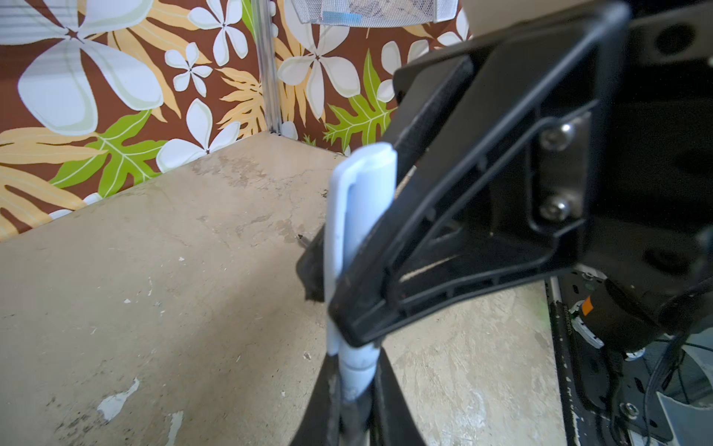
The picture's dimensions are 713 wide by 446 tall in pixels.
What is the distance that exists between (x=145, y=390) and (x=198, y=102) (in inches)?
21.30

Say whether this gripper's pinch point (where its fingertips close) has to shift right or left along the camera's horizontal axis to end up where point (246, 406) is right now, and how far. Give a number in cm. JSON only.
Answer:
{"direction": "left", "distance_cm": 9.9}

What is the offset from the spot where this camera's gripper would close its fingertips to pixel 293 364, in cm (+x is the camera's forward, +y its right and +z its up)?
(16.6, -6.3, -8.9)

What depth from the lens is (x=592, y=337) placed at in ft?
0.951

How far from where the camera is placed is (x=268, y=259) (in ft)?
1.185

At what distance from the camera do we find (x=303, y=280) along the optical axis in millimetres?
71

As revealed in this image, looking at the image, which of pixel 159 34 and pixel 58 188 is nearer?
pixel 58 188

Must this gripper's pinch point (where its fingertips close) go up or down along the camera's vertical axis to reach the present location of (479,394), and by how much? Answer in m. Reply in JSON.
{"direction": "down", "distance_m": 0.115}

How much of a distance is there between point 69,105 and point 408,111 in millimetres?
574

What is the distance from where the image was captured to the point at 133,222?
0.396 meters

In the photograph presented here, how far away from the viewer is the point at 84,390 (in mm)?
228

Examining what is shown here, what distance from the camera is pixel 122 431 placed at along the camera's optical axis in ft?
0.688

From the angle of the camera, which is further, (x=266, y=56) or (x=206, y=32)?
(x=266, y=56)

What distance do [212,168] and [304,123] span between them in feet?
1.008

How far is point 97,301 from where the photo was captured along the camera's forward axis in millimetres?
293

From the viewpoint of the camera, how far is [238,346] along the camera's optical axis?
26.8 cm

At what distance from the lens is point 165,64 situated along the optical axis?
485 millimetres

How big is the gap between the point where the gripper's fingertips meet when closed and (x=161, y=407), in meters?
0.241

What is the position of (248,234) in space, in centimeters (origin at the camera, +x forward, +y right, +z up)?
(39.6, -16.9, -2.1)

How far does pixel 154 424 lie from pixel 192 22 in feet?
2.057

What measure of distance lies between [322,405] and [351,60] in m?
0.653

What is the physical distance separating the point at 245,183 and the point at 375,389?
50.1 cm

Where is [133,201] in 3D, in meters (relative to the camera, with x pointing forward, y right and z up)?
(0.434, -0.385, 0.031)

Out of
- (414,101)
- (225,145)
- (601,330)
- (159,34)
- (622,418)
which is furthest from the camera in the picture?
(225,145)

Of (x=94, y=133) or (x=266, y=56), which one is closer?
(x=94, y=133)

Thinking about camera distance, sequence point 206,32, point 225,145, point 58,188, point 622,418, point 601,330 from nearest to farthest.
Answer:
point 622,418 < point 601,330 < point 58,188 < point 206,32 < point 225,145

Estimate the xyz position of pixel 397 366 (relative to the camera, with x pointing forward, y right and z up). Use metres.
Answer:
(0.268, 0.046, -0.146)
